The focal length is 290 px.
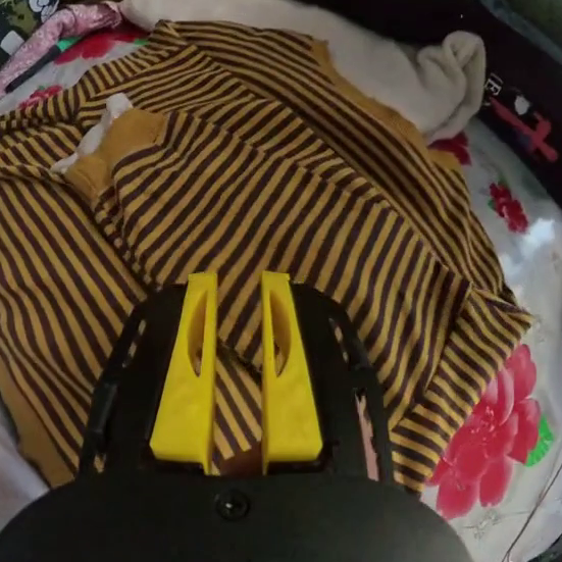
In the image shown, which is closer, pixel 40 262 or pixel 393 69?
pixel 40 262

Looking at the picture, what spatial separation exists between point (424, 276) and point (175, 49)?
0.41m

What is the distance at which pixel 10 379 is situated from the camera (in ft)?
0.54

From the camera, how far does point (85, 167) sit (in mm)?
223

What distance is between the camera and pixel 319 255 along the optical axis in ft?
0.79

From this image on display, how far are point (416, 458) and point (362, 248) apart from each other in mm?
192

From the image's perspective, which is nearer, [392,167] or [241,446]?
[241,446]

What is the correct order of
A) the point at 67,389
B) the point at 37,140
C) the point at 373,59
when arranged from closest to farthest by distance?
the point at 67,389 < the point at 37,140 < the point at 373,59

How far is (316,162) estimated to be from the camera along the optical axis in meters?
0.27

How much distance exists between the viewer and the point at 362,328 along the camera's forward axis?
232 millimetres

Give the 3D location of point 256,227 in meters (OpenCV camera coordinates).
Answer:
(-0.020, -0.045, 0.242)

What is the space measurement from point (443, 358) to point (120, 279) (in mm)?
302

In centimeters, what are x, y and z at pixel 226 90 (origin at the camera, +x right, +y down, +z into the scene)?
(-5.6, -22.8, 29.5)

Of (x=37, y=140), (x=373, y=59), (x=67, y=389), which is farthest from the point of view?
(x=373, y=59)

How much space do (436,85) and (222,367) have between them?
464 millimetres

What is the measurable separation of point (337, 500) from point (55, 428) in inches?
9.27

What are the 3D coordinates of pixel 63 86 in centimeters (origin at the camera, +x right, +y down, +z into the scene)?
(-30.7, -29.9, 28.5)

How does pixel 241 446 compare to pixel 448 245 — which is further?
pixel 448 245

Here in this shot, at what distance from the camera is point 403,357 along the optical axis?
23.9 centimetres

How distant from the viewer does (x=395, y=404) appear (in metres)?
0.23

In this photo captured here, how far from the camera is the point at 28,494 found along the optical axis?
13.6cm

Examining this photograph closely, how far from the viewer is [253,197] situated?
0.820ft

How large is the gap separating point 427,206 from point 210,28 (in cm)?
36.8
